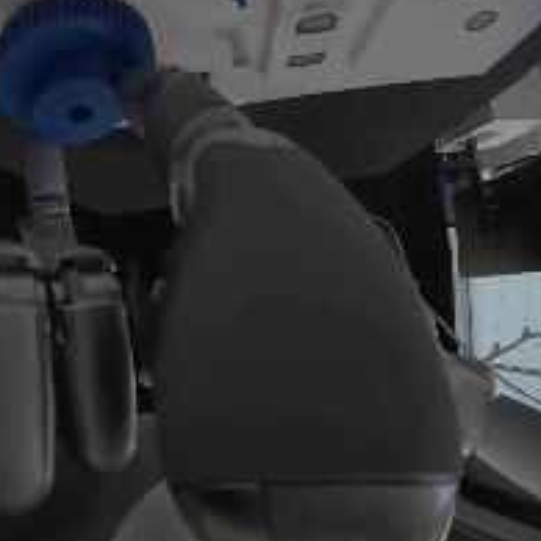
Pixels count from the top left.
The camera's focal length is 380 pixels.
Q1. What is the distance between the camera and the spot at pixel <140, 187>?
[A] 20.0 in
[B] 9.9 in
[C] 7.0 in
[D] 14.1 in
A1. A

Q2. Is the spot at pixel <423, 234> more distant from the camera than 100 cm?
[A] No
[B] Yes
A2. B

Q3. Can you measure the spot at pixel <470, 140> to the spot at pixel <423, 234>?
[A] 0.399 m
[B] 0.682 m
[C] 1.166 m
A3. A

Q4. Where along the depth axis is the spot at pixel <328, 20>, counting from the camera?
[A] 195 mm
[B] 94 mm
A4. A

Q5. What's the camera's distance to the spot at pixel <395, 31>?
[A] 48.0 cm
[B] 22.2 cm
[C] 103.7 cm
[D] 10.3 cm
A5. B

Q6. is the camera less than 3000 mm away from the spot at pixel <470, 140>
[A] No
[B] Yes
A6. B

